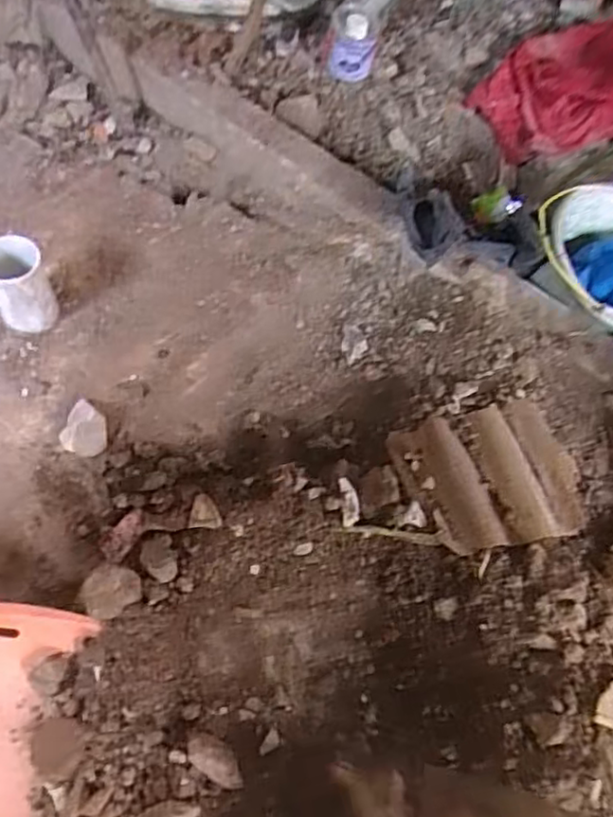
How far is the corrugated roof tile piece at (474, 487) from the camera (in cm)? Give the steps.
Opposite edges: (408, 494), (573, 461)
Actual size ≈ 24.2 cm
Size in pixels = √((573 - 408)² + (494 - 461)²) = 168 px
Focal length ≈ 670 px
Distance = focal length · actual size / size in pixels = 670 · 24.2 / 168 = 96.5 cm
